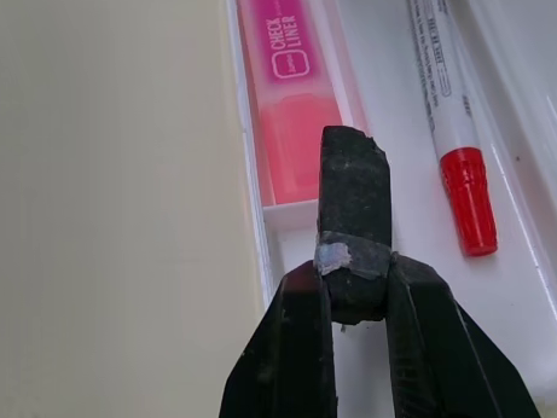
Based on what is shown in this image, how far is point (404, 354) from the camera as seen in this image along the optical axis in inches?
3.01

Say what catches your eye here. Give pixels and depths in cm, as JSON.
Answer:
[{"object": "small black block", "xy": [354, 220], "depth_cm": 9.8}]

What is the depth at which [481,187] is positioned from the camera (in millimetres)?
144

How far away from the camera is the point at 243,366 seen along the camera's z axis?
0.234 feet

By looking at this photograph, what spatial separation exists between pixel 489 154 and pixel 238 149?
0.278 ft

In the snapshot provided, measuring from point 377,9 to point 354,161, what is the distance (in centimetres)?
10.7

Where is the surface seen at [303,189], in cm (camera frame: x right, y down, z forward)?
(0.8, -0.6, 14.1)

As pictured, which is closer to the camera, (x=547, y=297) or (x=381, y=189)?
(x=381, y=189)

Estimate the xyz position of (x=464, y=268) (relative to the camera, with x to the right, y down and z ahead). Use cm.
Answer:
(5.7, 1.8, 14.2)

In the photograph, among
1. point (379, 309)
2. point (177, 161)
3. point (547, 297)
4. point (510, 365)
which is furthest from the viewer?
point (177, 161)

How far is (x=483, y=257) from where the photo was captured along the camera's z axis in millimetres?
143

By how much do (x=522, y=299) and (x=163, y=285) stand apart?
0.354 ft

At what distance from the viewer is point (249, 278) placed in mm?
145

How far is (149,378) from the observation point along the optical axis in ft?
0.444

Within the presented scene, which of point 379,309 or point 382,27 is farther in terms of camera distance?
point 382,27

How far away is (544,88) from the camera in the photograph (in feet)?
0.499

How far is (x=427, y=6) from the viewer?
17.4 centimetres
